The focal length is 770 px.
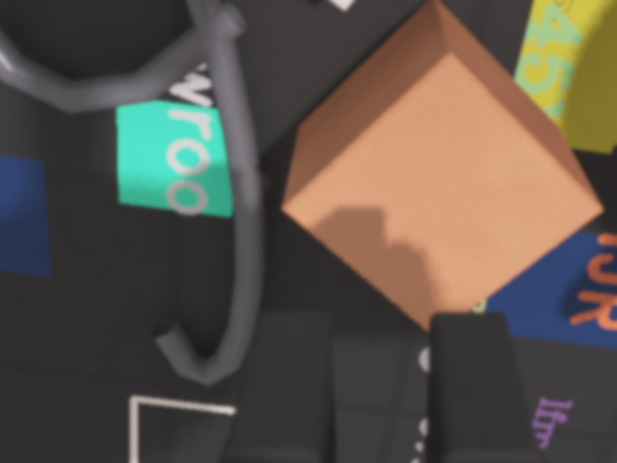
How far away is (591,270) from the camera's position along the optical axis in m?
0.181

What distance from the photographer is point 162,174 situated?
0.580 feet

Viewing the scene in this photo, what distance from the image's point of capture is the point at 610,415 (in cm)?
20.3

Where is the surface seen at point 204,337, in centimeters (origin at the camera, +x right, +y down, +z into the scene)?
(-2.7, 2.7, 20.0)

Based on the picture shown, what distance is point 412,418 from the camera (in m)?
0.209

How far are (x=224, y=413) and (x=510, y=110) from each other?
0.407 ft

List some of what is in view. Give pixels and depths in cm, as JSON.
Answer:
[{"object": "block", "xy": [435, 172], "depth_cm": 12.8}]

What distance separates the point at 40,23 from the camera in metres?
0.161

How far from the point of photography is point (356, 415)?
0.209m

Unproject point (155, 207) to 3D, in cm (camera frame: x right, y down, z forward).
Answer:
(-3.5, -0.5, 18.1)

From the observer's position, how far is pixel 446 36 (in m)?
0.127

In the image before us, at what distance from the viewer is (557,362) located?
19.6 centimetres
